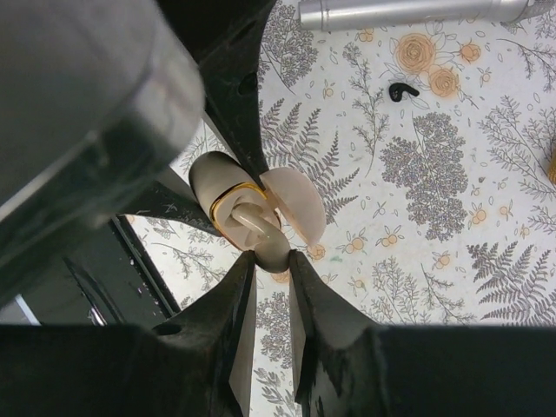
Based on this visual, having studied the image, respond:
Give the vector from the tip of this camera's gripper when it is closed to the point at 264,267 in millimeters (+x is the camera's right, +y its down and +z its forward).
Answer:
(-3, 2, -6)

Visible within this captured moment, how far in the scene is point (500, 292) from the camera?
0.401 m

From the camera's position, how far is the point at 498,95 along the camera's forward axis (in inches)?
14.96

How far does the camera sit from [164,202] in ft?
0.418

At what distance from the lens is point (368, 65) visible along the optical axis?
374 mm

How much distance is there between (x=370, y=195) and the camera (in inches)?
15.24

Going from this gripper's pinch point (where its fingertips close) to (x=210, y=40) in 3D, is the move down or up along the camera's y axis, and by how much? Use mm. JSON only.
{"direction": "up", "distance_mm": 53}

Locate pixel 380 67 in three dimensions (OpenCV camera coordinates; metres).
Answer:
(0.101, -0.140, 0.374)

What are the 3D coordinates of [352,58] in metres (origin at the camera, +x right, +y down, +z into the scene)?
(0.073, -0.148, 0.373)

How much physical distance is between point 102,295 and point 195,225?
0.290 metres

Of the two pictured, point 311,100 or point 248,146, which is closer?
point 248,146

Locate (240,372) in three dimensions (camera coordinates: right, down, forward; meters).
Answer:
(-0.008, 0.033, 0.075)

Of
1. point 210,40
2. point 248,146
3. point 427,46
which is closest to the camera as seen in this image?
point 210,40

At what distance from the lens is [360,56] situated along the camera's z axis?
0.373m

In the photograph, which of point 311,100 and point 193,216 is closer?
point 193,216

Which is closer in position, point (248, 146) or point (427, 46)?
point (248, 146)

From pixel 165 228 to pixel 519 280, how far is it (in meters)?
0.379

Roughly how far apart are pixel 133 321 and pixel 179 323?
355 millimetres

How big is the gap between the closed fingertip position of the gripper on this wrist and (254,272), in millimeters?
26

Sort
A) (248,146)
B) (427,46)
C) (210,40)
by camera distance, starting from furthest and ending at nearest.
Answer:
1. (427,46)
2. (248,146)
3. (210,40)

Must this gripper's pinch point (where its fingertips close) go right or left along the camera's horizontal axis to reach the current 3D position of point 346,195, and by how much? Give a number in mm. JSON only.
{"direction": "right", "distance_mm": 72}

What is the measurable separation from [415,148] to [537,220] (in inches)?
5.97

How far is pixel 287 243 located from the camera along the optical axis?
14.5cm

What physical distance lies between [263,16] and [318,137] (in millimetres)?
305

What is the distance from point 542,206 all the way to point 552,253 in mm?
52

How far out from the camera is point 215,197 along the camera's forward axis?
136mm

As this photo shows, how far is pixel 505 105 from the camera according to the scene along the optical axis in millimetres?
381
